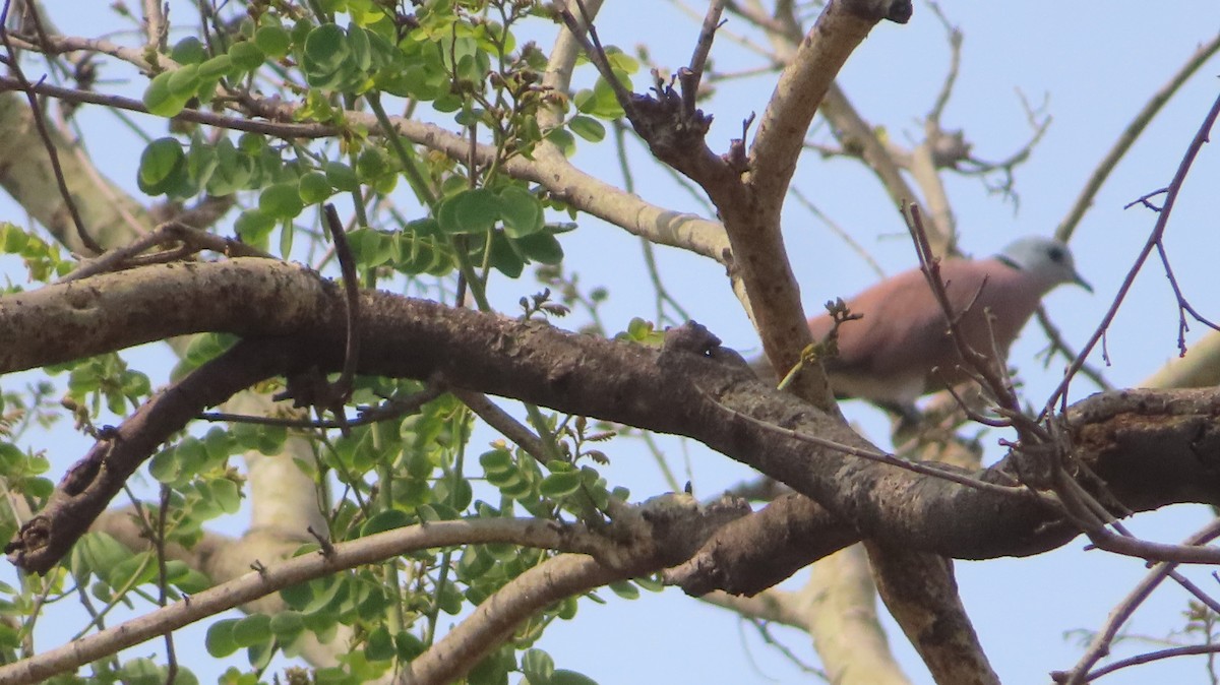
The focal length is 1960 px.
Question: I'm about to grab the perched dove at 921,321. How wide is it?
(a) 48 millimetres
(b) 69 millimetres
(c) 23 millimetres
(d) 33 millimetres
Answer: b

